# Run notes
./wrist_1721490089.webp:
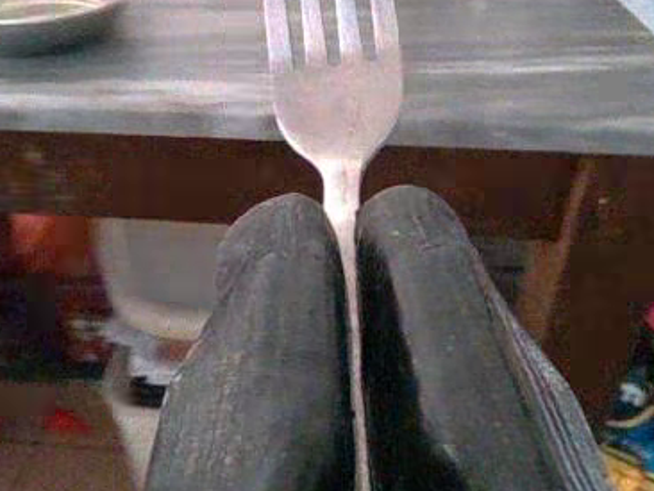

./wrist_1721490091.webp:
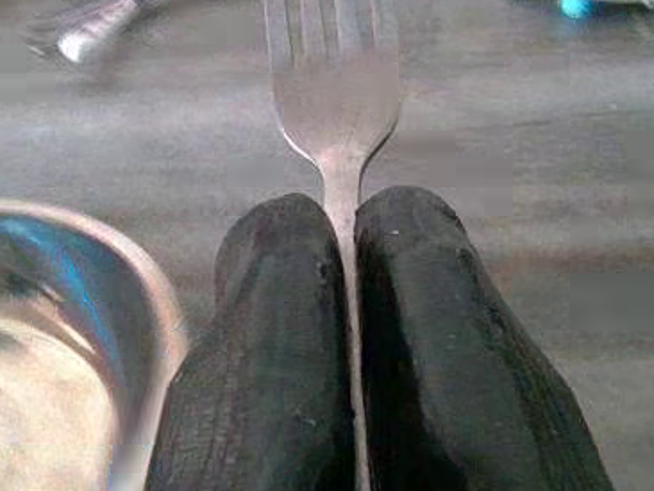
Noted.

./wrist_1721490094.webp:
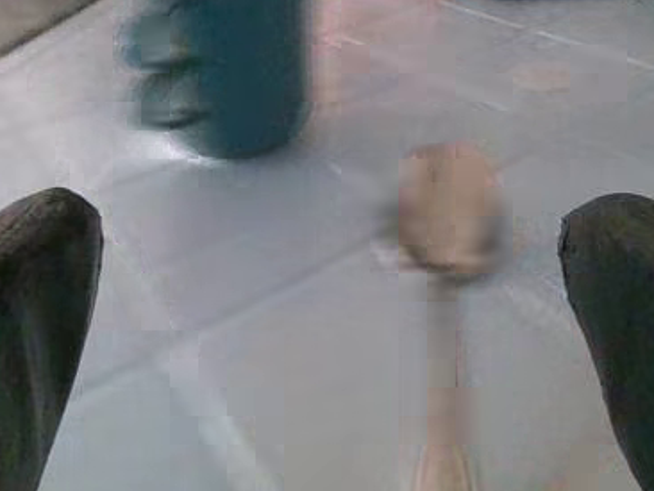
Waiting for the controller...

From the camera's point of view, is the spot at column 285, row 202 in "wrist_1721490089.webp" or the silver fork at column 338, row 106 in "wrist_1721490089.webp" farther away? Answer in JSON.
{"value": "silver fork at column 338, row 106 in \"wrist_1721490089.webp\""}
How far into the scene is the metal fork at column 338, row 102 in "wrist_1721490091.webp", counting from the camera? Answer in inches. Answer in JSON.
{"value_in": 4.7}
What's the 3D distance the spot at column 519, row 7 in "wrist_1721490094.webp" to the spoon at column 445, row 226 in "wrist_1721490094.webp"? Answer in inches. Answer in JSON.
{"value_in": 12.7}
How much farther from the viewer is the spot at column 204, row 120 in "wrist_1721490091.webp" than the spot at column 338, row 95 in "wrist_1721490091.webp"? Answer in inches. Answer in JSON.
{"value_in": 6.7}
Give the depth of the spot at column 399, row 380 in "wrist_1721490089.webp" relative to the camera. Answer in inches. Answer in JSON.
{"value_in": 2.7}
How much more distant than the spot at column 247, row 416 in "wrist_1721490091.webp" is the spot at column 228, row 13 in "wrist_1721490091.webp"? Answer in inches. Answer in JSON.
{"value_in": 12.9}
